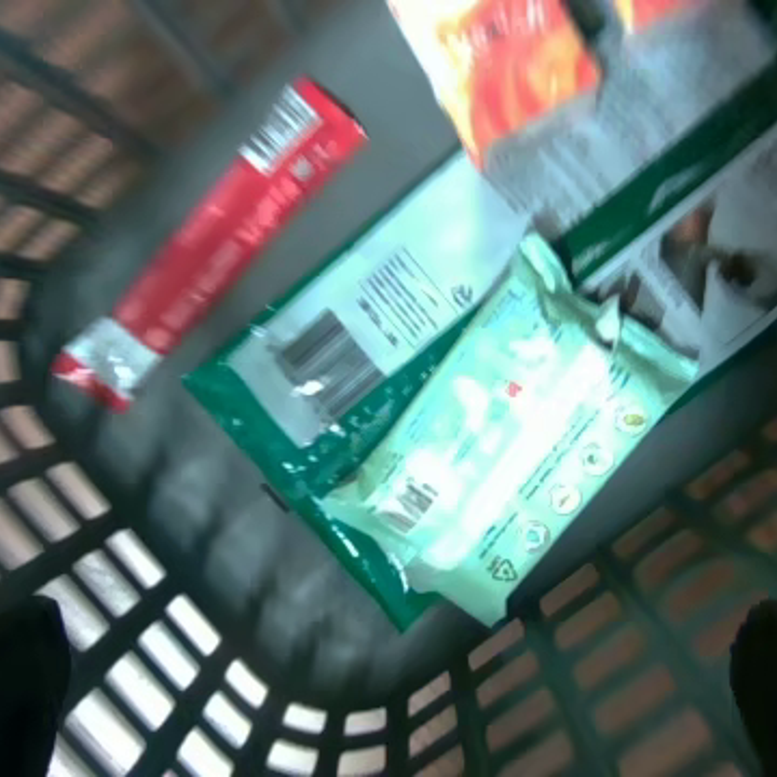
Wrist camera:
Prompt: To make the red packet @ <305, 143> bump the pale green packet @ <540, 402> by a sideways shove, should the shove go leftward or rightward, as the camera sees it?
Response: rightward

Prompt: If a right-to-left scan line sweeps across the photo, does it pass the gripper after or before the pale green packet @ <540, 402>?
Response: after

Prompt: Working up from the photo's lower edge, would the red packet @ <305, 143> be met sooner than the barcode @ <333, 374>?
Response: no

